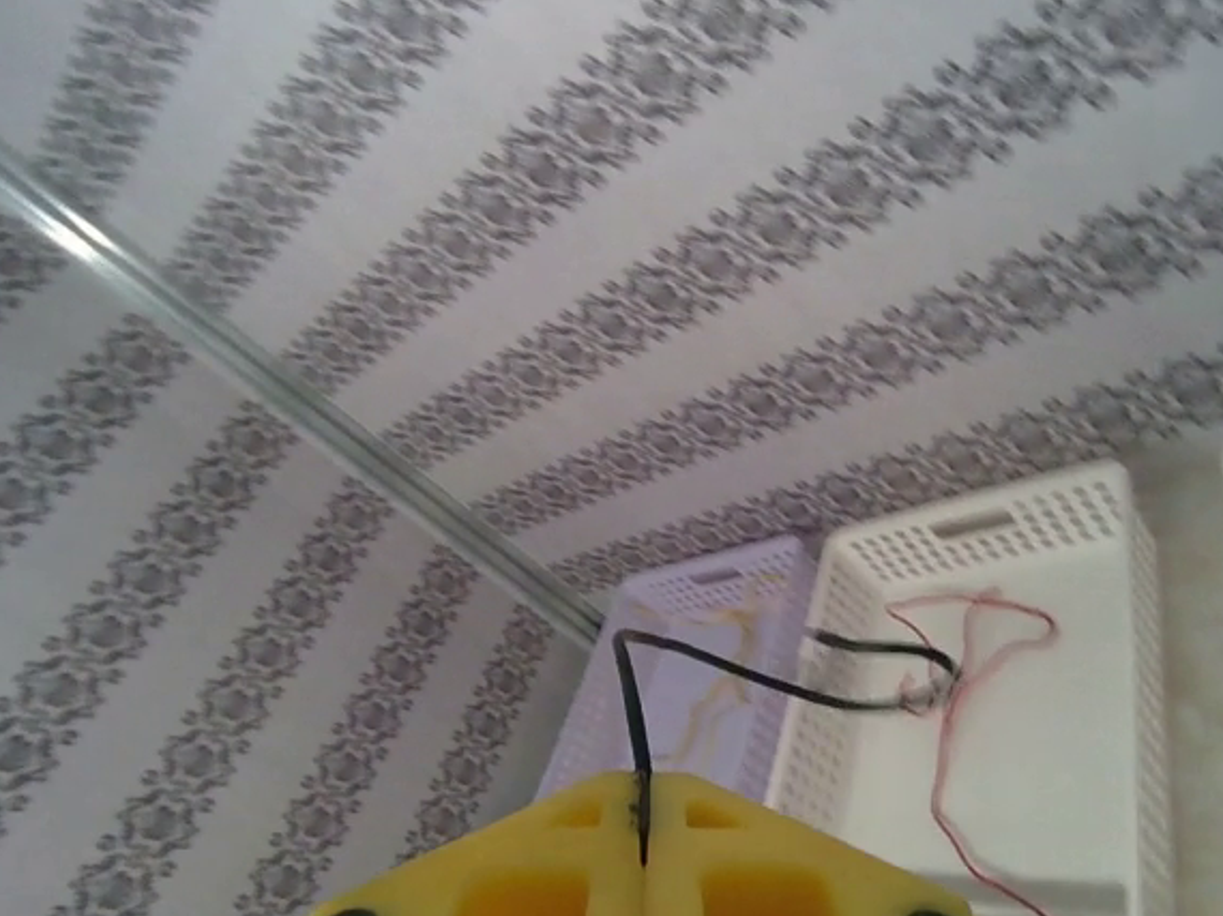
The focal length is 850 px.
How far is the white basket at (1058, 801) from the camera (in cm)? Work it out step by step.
True size ~ 25.7 cm
Edge pixels: (779, 748), (1164, 727)
Size in pixels = sqrt((1164 - 779)**2 + (748 - 727)**2) = 386 px
Depth = focal length * true size / size in pixels = 850 * 25.7 / 386 = 56.6 cm
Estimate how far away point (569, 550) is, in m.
1.03
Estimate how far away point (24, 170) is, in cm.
79.2
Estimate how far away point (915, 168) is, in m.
0.54
